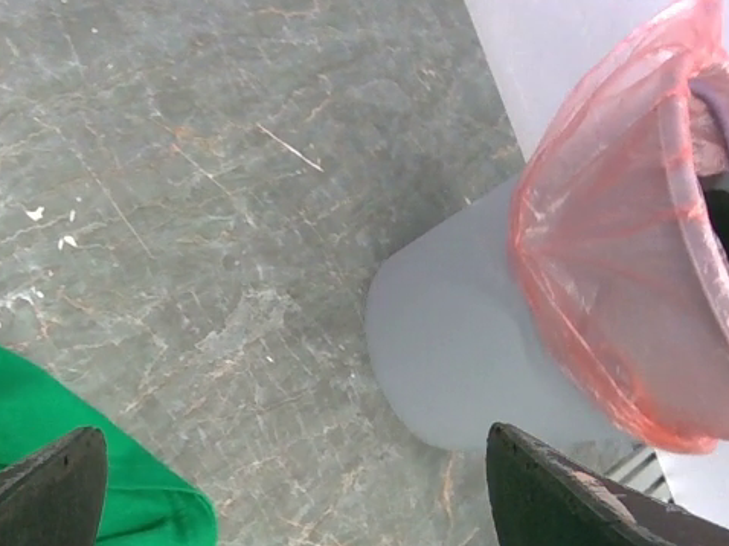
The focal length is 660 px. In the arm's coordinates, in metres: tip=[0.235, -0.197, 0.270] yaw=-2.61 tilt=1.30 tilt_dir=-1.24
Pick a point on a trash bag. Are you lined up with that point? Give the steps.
Trash bag: at (644, 314)
Spot straight below the gripper: (7, 535)
Offset right in the image ≈ 0.236 m
Offset up in the image ≈ 0.102 m
Image right, in the arm's axes = (cos(yaw), sin(yaw)) = (cos(-2.61), sin(-2.61)) = (-0.862, -0.507)
Image up, in the arm's axes = (-sin(yaw), cos(yaw)) = (0.507, -0.862)
Move = offset right × image right + offset up × image up = 0.236 × (-0.862, -0.507) + 0.102 × (0.507, -0.862) = (-0.152, -0.208) m
Target = tip + move = (0.235, -0.197) + (-0.152, -0.208) = (0.083, -0.405) m
Length of the move = √((-0.152)² + (-0.208)²) = 0.258 m
Lined up (within 0.02 m)? 0.258 ≥ 0.02, so no
